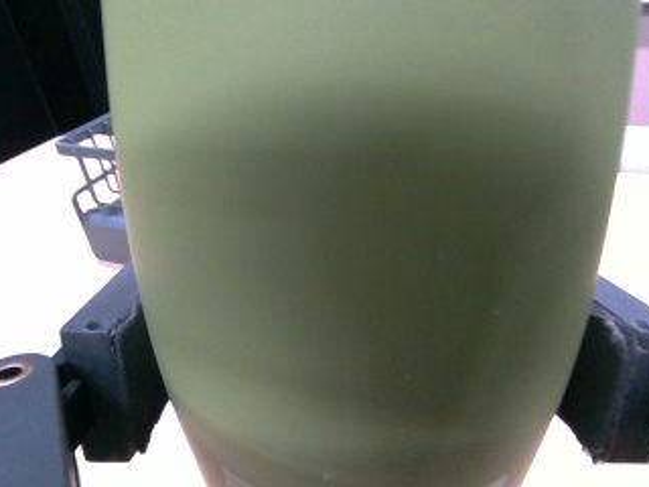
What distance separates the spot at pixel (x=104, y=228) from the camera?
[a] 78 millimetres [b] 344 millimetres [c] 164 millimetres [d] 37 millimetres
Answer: [b] 344 millimetres
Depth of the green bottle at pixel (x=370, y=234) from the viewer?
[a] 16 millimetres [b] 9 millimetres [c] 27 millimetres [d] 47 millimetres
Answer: [d] 47 millimetres
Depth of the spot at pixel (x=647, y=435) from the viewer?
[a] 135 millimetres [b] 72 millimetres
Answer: [b] 72 millimetres
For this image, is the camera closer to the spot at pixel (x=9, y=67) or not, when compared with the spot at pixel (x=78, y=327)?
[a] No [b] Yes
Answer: [a] No
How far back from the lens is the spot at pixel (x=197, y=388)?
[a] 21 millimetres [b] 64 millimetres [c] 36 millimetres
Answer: [b] 64 millimetres
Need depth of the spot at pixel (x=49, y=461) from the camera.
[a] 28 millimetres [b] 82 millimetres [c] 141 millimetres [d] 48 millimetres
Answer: [d] 48 millimetres
